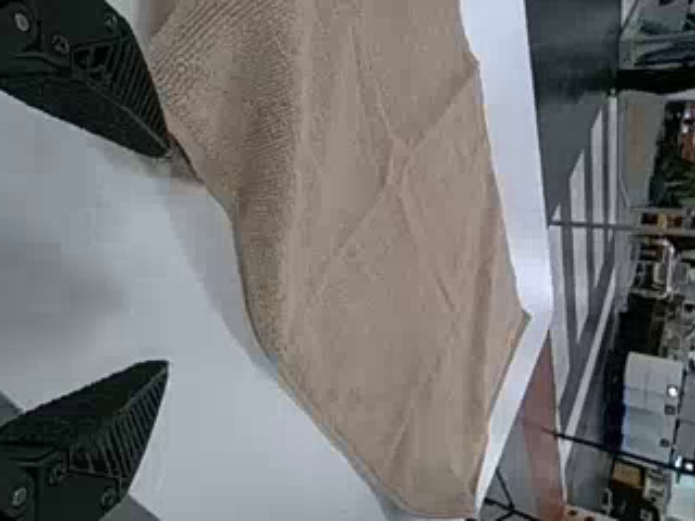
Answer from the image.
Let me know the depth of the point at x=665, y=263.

Looks like 7.94 meters.

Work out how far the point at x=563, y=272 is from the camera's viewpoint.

Depth: 4.42 meters.

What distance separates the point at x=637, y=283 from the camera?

Approximately 8.07 meters.

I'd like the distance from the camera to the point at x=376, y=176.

It's roughly 0.34 meters from the lens.

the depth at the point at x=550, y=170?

Roughly 3.72 meters.

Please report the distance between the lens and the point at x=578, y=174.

The camera is 4.57 meters from the point at x=578, y=174.

